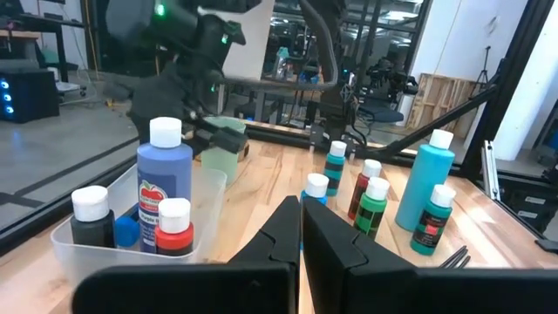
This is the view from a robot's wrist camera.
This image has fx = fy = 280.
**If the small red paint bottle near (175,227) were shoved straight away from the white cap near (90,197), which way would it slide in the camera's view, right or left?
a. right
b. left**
a.

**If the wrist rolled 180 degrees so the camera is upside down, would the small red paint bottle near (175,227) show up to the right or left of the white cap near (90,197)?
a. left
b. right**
a.

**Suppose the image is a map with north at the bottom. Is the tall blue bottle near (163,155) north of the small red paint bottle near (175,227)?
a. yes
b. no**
b.

